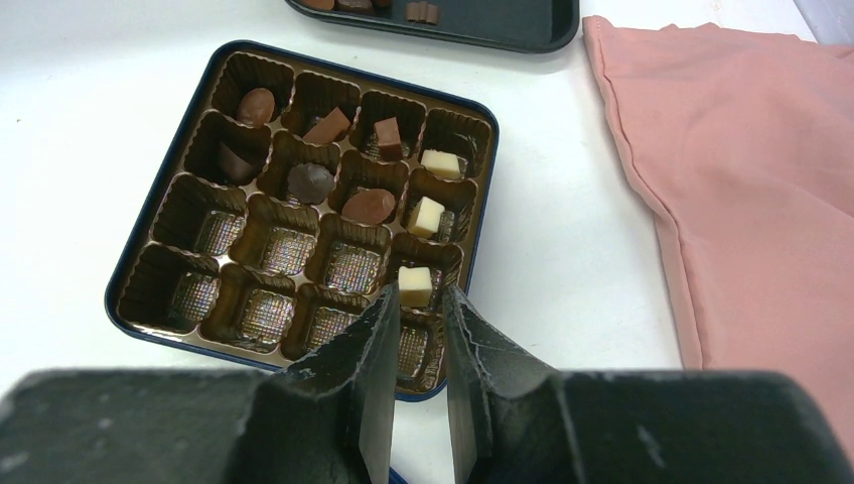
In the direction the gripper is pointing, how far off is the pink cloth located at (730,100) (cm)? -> Around 21.6 cm.
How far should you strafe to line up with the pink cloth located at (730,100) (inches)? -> 9.4 in to the right.
